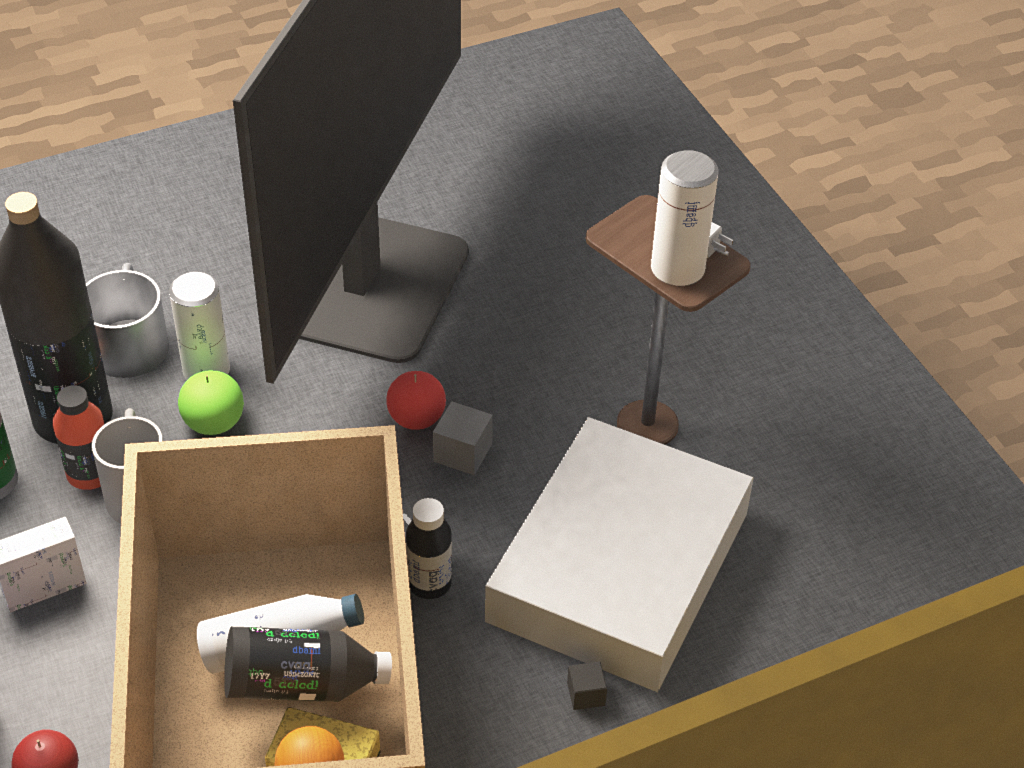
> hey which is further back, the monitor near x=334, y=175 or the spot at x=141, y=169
spot at x=141, y=169
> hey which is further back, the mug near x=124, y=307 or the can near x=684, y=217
mug
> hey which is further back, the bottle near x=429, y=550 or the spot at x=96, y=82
spot at x=96, y=82
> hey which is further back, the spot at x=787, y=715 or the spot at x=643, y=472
spot at x=643, y=472
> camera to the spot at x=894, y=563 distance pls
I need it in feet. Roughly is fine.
6
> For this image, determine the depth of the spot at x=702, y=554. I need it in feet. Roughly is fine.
6
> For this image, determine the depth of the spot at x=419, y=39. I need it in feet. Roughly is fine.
7
